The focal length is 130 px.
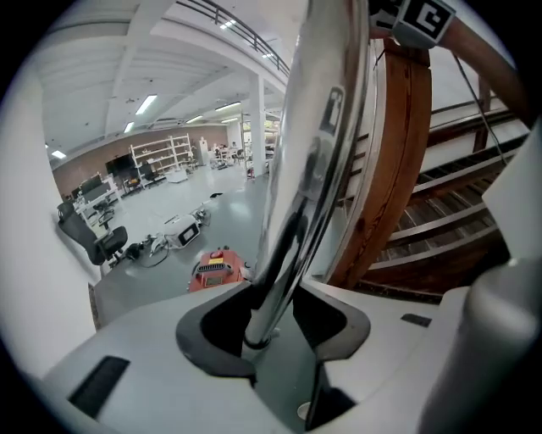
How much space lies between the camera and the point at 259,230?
53.03 inches

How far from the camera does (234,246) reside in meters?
1.146

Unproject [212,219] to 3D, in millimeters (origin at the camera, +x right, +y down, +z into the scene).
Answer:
(-723, 1, 1528)

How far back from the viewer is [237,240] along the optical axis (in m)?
1.214

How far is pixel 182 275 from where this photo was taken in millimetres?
829

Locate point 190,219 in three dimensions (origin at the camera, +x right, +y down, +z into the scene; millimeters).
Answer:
(-800, 1, 1152)

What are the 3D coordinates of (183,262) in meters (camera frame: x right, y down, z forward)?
(-0.746, 0.371, 0.941)

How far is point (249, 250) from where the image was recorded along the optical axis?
1106mm

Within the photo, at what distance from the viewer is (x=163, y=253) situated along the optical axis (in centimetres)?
99.2

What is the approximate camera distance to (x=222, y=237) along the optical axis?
1.242m

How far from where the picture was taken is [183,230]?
1.057 meters

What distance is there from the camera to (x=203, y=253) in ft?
3.442
